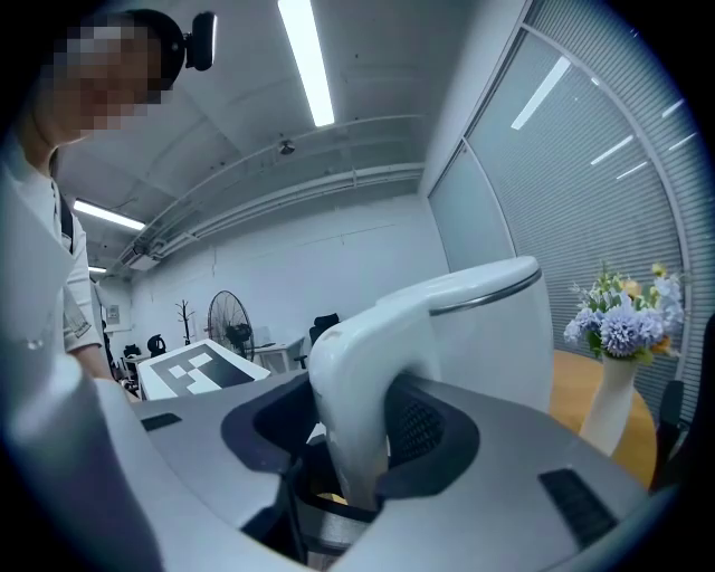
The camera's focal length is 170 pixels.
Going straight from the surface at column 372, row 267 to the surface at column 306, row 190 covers 1.37 m.
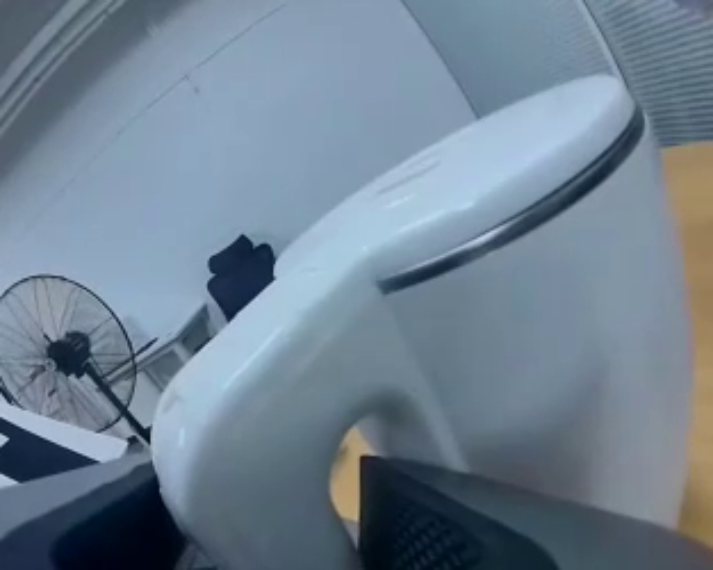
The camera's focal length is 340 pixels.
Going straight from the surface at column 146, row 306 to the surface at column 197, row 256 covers 0.57 m.
